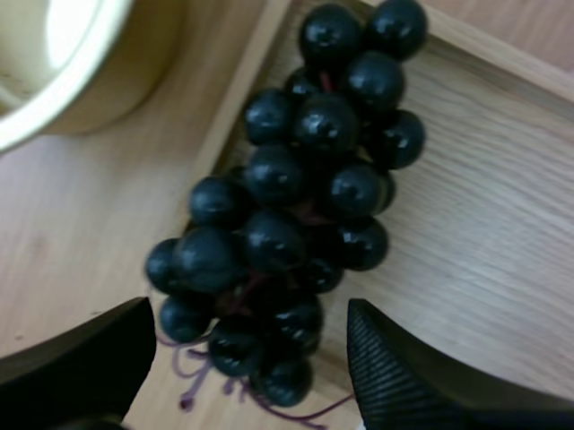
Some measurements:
The spot at x=181, y=343 is how far from the camera in metres?
0.131 m
What's the distance from my viewpoint to the spot at x=273, y=68 in metres?
0.154 m
Do you think the spot at x=559, y=116 or the spot at x=180, y=64 is closer to the camera?
the spot at x=559, y=116
Please compute the straight-line distance between the spot at x=560, y=273 and the spot at x=332, y=322. Report lengths in metres.
0.101 m
Range to the spot at x=33, y=131 in metres?
0.107 m
